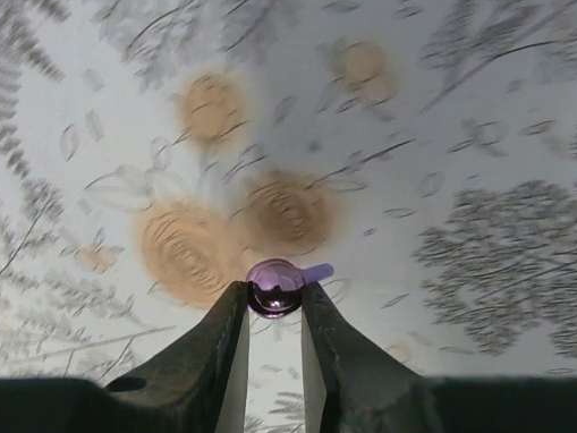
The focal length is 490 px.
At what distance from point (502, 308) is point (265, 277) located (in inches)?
2.81

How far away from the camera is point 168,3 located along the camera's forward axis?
5.14 inches

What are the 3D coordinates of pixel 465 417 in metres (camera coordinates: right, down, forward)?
(0.011, 0.013, 0.031)

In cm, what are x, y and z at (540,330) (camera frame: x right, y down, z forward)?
(7.5, 3.4, 14.7)

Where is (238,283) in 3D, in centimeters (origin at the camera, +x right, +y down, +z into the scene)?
(-1.4, 1.9, 13.8)

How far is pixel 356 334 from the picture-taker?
98mm

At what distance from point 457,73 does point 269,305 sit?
78 millimetres

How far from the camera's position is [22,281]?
0.684 feet

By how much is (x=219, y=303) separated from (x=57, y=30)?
0.312ft

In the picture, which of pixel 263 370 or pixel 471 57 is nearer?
pixel 471 57

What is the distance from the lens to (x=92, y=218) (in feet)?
0.58

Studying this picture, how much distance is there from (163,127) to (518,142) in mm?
99

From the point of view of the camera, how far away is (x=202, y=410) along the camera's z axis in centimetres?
5.9

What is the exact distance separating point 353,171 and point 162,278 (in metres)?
0.09

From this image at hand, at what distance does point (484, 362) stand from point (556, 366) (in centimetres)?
2.1

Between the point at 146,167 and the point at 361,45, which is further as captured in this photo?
the point at 146,167

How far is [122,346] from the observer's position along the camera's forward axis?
210 millimetres

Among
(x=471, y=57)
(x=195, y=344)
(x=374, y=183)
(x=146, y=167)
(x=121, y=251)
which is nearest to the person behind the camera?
(x=195, y=344)

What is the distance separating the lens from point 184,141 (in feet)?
0.49

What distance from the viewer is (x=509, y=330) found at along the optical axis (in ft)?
0.49

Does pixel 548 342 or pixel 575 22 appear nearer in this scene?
pixel 575 22

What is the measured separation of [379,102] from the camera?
0.419 ft

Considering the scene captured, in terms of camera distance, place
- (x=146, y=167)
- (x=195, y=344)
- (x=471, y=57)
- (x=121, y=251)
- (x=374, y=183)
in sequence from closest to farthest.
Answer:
(x=195, y=344)
(x=471, y=57)
(x=374, y=183)
(x=146, y=167)
(x=121, y=251)
